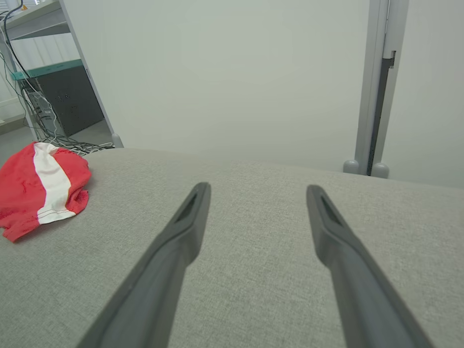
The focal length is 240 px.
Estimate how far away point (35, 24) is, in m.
1.17
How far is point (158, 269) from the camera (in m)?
0.07
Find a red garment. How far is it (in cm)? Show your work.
Pixel: (35, 195)
Edge pixels: (3, 226), (75, 154)
Size in pixels = sqrt((75 - 3)^2 + (226 - 154)^2) = 102 px
Physical size ≈ 15.9 cm
Distance = focal length * physical size / size in pixels = 240 * 15.9 / 102 = 37.4 cm
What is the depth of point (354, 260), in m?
0.07
